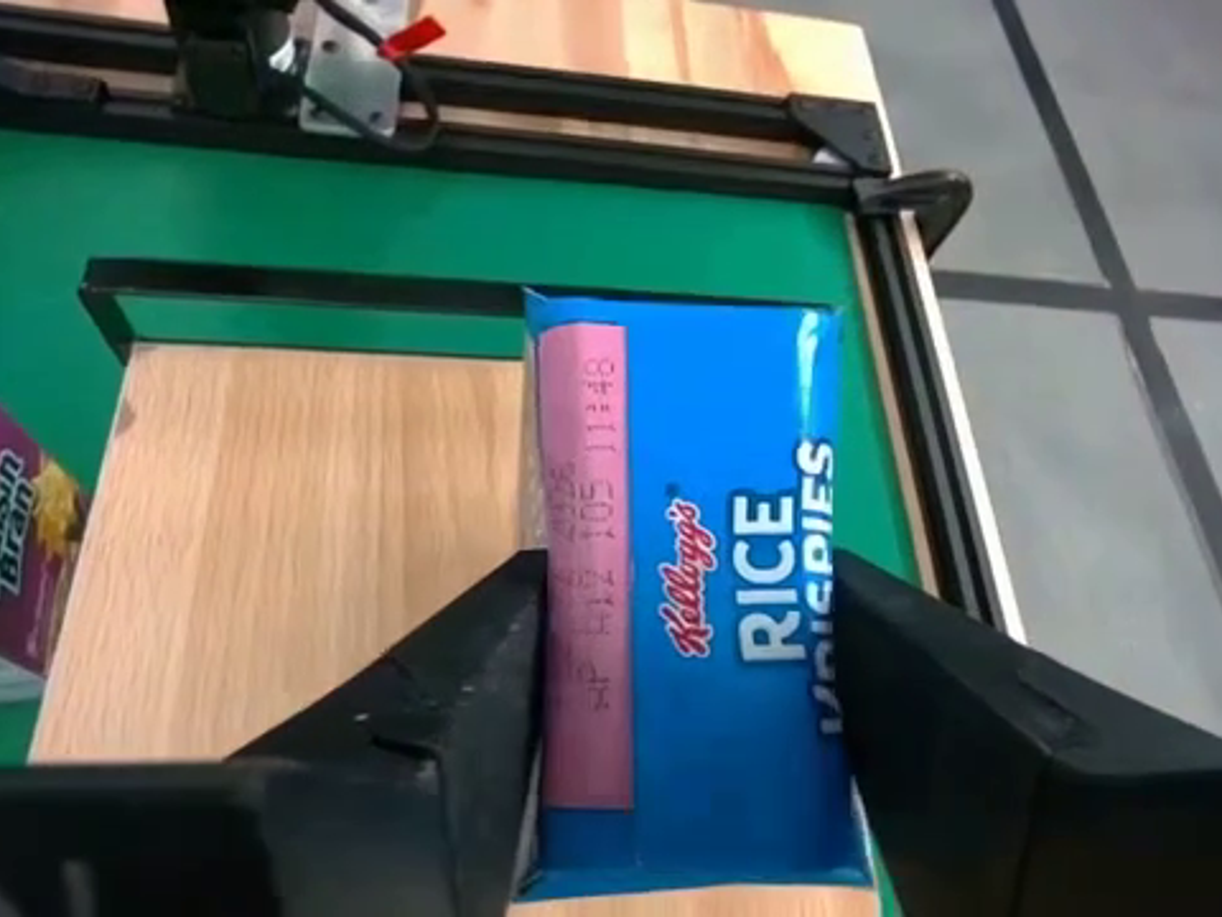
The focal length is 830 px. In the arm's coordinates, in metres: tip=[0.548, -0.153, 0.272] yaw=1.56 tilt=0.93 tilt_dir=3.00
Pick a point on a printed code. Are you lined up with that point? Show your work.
Printed code: pixel (576, 635)
Where the gripper would land if lowered vertically: (700, 595)
Gap right in the image ≈ -0.018 m
Gap up in the image ≈ -0.010 m
Image right, in the arm's axes = (cos(yaw), sin(yaw)) = (cos(1.56), sin(1.56)) = (0.011, 1.000)
Image up, in the arm's axes = (-sin(yaw), cos(yaw)) = (-1.000, 0.011)
Move = gap right × image right + gap up × image up = -0.018 × (0.011, 1.000) + (-0.010) × (-1.000, 0.011) = (0.010, -0.018) m
New position = tip + move = (0.548, -0.153) + (0.010, -0.018) = (0.558, -0.171) m
Length of the move = √(0.010² + (-0.018)²) = 0.021 m
Lined up (within 0.02 m)? 0.021 ≥ 0.02, so no
